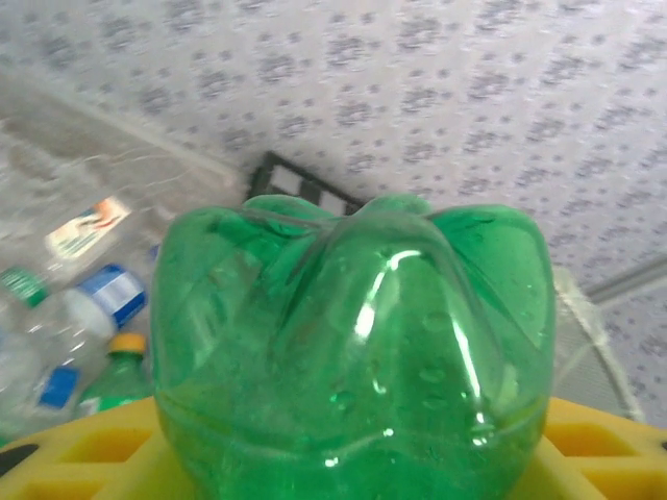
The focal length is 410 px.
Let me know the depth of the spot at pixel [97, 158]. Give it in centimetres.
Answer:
48.9 cm
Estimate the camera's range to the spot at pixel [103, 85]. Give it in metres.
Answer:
0.526 m
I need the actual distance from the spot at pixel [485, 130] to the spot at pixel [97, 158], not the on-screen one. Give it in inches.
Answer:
19.8 in
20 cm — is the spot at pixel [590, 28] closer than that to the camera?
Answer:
nope
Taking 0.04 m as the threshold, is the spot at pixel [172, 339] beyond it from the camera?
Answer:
yep
